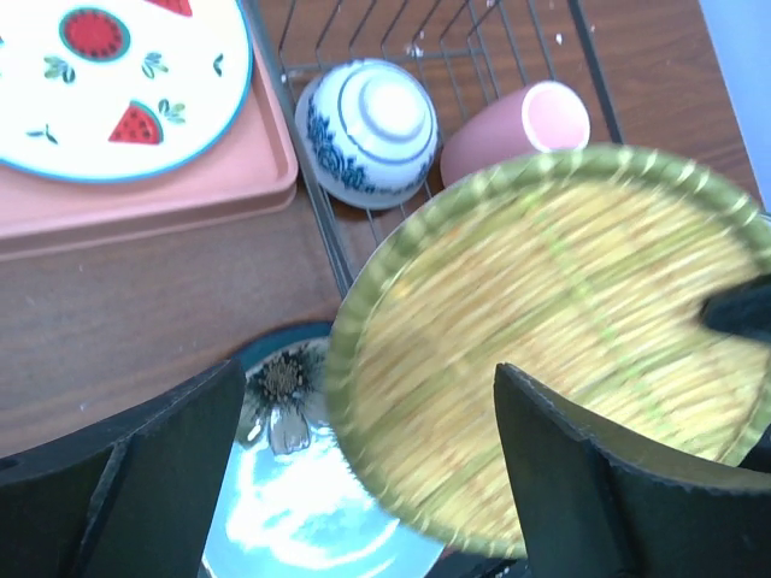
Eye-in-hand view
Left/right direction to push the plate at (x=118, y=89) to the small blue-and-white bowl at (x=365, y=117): right.
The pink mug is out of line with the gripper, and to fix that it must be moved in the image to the left.
